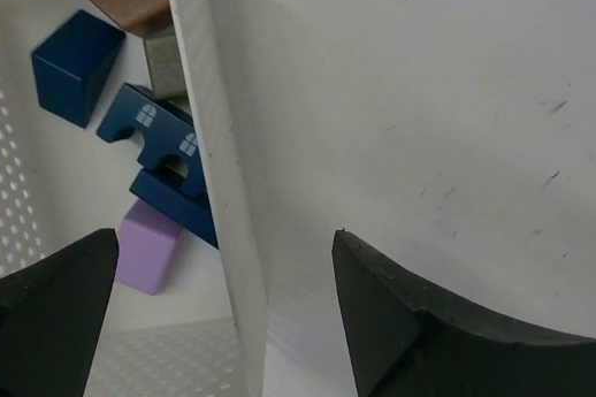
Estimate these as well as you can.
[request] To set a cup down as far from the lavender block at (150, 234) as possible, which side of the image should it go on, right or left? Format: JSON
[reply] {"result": "right"}
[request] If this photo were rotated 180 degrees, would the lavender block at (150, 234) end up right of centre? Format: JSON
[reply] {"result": "yes"}
